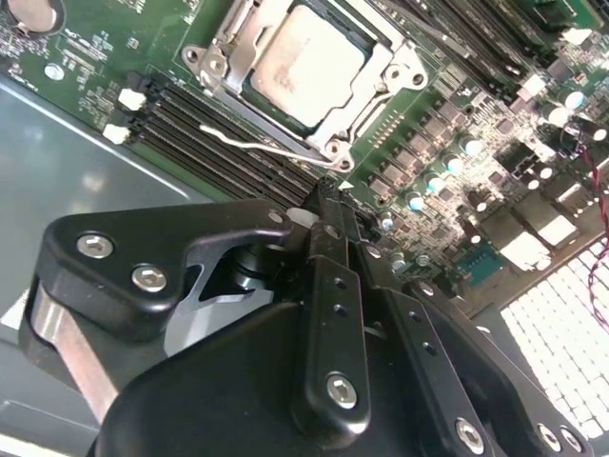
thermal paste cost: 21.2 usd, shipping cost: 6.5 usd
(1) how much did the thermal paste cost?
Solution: 21.2 usd
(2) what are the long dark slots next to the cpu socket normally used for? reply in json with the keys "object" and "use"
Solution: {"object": "memory slots", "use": "holding ram modules"}
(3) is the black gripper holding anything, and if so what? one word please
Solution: nothing
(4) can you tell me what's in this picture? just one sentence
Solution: a black robot gripper reaches over a green computer motherboard that has a metal-framed cpu socket, rows of dark slots and lots of small components.
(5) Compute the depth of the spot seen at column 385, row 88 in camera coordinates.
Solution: about 18.3 centimetres
